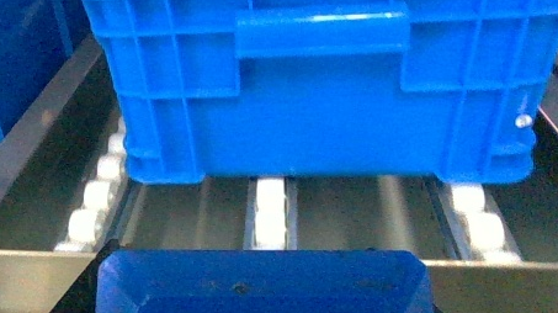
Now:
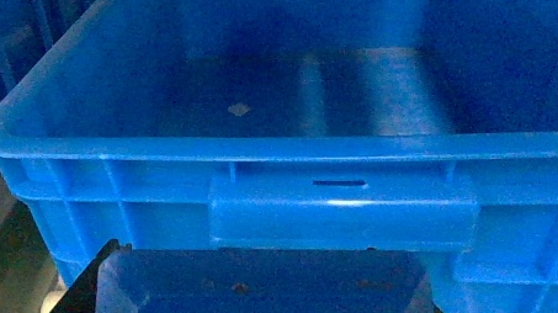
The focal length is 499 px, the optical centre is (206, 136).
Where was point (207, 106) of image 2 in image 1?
hidden
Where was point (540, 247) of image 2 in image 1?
[457, 59]
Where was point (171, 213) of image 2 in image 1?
[208, 44]
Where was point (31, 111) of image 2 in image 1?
out of view
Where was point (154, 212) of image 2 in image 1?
[196, 44]
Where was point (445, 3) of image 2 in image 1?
out of view
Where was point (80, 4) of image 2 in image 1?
out of view
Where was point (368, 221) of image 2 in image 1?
[340, 31]
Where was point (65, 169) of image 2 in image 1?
[137, 10]
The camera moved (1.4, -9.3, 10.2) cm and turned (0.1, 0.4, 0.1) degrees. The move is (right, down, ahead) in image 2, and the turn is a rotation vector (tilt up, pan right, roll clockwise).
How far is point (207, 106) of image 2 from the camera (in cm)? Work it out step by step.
Same point in image 1: hidden, so can't triangulate
Depth by eye ≈ 53.8 cm
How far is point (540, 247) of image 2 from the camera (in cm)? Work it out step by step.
Same point in image 1: (457, 59)
Lens distortion: small
Without the rotation = (457, 59) rotated by (-0.1, -0.4, -0.1) degrees = (452, 60)
Shift in y = 60 - 247 = -187 px
Pixels from centre = 60 - 136 = -76 px
Depth = (focal length × move down - pixels from centre × move ahead) / shift = (499 × (-9.3) - (-76) × 10.2) / (-187) = (-4640.7 - (-775.2)) / (-187) = -3865.5 / (-187) = 20.7 cm
